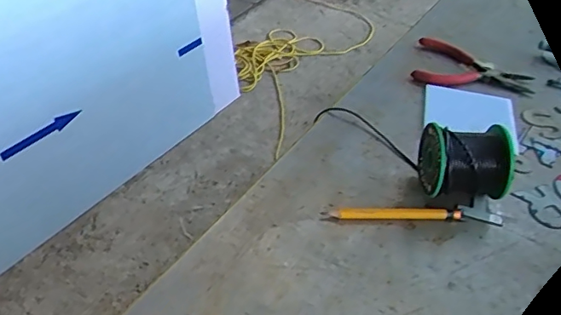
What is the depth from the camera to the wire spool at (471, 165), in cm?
53.2
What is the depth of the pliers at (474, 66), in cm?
73.3
